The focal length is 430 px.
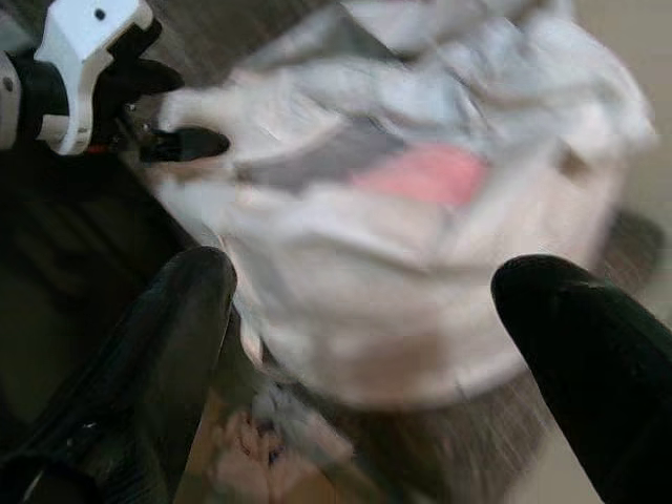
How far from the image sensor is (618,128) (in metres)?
0.292

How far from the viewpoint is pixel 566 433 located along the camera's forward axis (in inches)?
3.09

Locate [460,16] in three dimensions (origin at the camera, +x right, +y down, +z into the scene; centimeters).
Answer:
(11.5, -21.2, 38.8)

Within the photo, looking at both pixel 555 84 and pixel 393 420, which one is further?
pixel 393 420

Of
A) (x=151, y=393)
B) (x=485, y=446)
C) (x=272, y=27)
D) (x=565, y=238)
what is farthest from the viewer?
(x=272, y=27)

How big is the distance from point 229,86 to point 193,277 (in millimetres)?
396

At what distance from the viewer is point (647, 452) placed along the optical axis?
0.200ft

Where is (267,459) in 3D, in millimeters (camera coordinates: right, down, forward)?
(-130, 404, 808)

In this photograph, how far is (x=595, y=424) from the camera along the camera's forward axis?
7.1 cm

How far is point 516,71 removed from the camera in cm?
34.2

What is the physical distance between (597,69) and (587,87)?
1.3 centimetres

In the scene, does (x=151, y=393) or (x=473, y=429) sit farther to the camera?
(x=473, y=429)

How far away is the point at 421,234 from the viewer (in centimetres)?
24.0

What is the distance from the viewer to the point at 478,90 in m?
0.366

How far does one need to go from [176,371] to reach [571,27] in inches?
14.17

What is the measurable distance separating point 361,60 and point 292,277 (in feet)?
0.838

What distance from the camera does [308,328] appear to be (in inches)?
12.59

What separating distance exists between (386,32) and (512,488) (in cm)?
42.4

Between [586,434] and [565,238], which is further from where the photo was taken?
[565,238]

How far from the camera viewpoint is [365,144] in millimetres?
414

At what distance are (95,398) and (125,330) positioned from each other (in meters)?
0.012

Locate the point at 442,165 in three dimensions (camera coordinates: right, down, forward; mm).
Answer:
(86, -66, 343)

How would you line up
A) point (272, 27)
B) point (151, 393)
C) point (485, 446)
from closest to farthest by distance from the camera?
point (151, 393) < point (485, 446) < point (272, 27)
